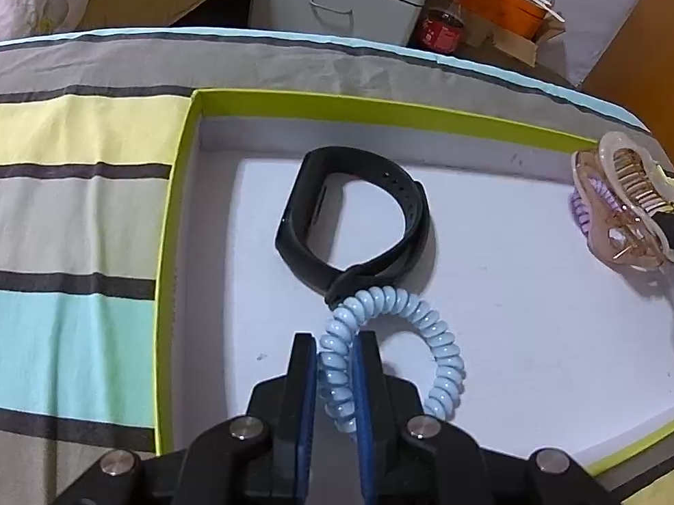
Q1. Could a parallel gripper set to 3 centimeters close around the black wristband at 393,264?
A1. no

Q2. Estimate how far from the lens the black wristband at 393,264 is. A rough figure will do. Reply in plain English.
A2. Estimated at 15 centimeters.

